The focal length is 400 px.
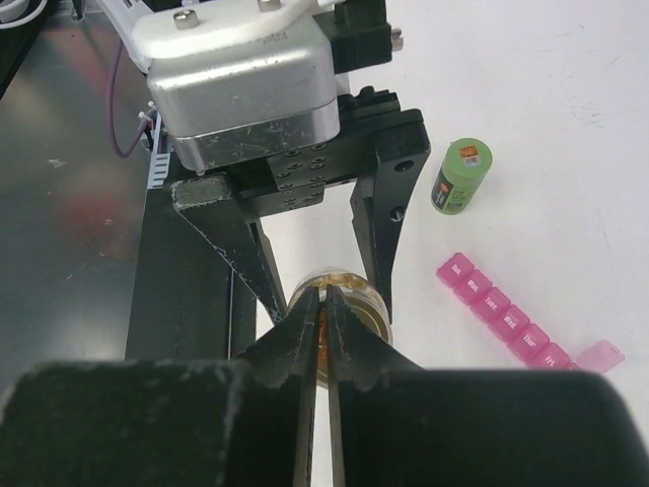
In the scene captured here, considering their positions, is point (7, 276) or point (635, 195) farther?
point (7, 276)

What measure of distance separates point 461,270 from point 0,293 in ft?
1.996

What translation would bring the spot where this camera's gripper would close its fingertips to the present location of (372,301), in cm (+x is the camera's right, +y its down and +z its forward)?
(2.4, 0.8, 4.0)

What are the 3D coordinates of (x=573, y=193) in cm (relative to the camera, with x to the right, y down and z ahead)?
(32.4, -7.2, 51.2)

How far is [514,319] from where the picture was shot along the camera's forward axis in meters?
0.448

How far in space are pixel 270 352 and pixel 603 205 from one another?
565 millimetres

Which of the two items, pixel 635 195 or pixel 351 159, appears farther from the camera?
pixel 635 195

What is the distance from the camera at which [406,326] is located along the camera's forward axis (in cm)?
47.9

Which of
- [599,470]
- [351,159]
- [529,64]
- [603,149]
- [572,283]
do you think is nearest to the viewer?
[599,470]

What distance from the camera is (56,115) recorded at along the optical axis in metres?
0.620

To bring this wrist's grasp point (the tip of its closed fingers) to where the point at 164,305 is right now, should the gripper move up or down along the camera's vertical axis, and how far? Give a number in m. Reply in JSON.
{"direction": "down", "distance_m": 0.056}

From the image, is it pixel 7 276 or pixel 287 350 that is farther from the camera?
pixel 7 276

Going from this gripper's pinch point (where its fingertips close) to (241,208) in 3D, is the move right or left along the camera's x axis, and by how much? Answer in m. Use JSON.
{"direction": "left", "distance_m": 0.031}

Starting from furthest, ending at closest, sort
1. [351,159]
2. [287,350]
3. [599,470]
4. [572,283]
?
[572,283], [351,159], [287,350], [599,470]

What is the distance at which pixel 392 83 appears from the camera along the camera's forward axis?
58.9 cm

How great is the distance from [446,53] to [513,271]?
34.6 cm

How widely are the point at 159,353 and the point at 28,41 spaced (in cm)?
59.2

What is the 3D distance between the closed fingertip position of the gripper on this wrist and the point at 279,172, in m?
0.054

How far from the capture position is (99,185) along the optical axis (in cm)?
57.2

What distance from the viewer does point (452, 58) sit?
593mm

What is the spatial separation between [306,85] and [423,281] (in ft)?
1.418

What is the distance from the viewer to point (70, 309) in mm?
516

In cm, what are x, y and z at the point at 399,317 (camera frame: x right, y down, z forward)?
(9.0, 8.3, 48.3)

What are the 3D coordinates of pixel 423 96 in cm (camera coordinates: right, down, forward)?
(14.3, -22.2, 57.6)

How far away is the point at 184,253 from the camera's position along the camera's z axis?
52.8 centimetres

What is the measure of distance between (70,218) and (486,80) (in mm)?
633

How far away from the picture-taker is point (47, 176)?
58.5 cm
